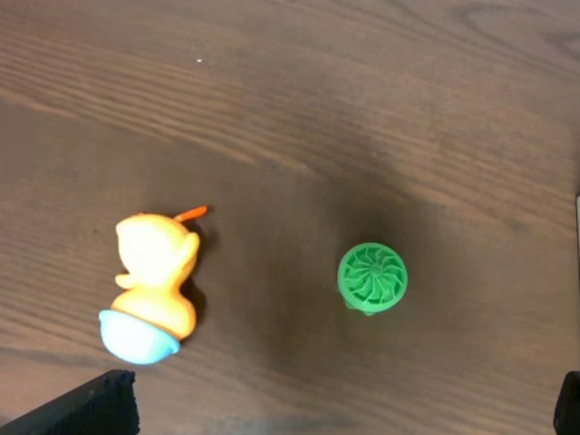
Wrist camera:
Question: How far in front of the end effector tip, along its axis, is the green round toy seen at [371, 270] in inches? Roughly is fine. Return JSON.
Answer: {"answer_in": 8}

Question: Could you work out how far sideways the hand needs to shift to line up with the green round toy seen at [371, 270] in inches? Roughly is fine. Return JSON. Positive means left.
Answer: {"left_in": -1}

Question: To center the gripper on the yellow duck toy seen at [149, 320], go left or right? Return JSON.
Answer: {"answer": "left"}

